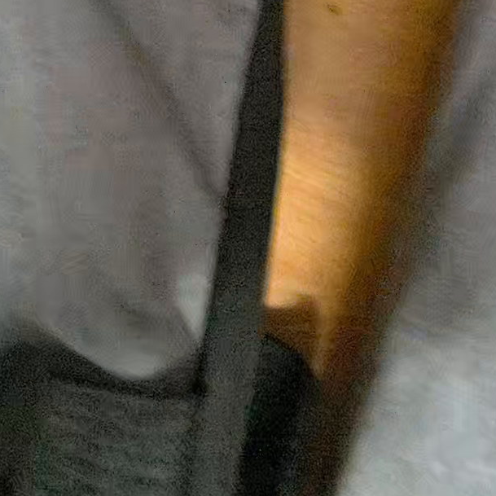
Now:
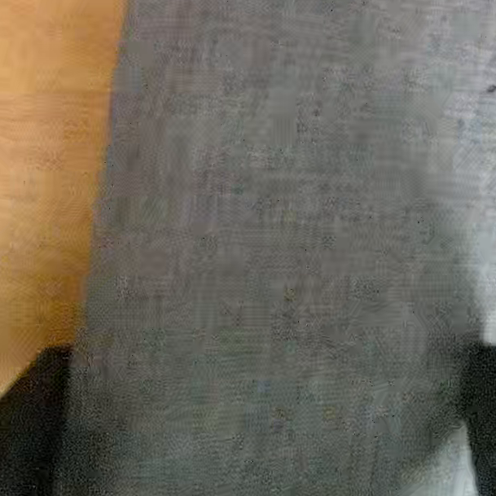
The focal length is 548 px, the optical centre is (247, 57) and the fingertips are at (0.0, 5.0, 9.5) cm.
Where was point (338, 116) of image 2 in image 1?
out of view
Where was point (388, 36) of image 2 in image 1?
out of view
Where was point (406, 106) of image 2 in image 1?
out of view
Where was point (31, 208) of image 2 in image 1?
[351, 174]
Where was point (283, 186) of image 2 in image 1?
out of view
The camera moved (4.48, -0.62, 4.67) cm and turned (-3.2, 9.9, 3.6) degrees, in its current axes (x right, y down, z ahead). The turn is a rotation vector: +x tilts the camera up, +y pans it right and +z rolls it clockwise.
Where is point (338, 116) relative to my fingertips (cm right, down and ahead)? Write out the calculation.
Same point in image 1: out of view, so can't triangulate
Depth by eye ≈ 8.1 cm
Right of the camera = (x - centre x) · depth / focal length = (338 - 247) · 8.1 / 548 = 1.3 cm
Down from the camera = (y - centre y) · depth / focal length = (116 - 57) · 8.1 / 548 = 0.9 cm
Offset = (right, down, depth) - fingertips = (1.3, 0.9, 8.1) - (0.0, 5.0, 9.5) = (1.3, -4.1, -1.4) cm
Between the fingers? no
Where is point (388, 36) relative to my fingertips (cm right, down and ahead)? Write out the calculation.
Same point in image 1: out of view, so can't triangulate
Depth by eye ≈ 8.4 cm
Right of the camera = (x - centre x) · depth / focal length = (388 - 247) · 8.4 / 548 = 2.2 cm
Down from the camera = (y - centre y) · depth / focal length = (36 - 57) · 8.4 / 548 = -0.3 cm
Offset = (right, down, depth) - fingertips = (2.2, -0.3, 8.4) - (0.0, 5.0, 9.5) = (2.2, -5.3, -1.1) cm
Between the fingers? no
